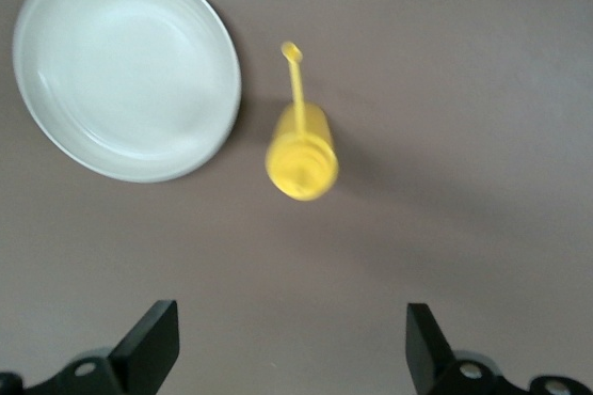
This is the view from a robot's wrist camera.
How big is the gap between the gripper tips and the beige plate at <127, 66>? [mm] Just the number.
324
From the tips of the fingers, how far forward along the approach axis is the bottle at <302, 146>? [mm] Just the number.
120
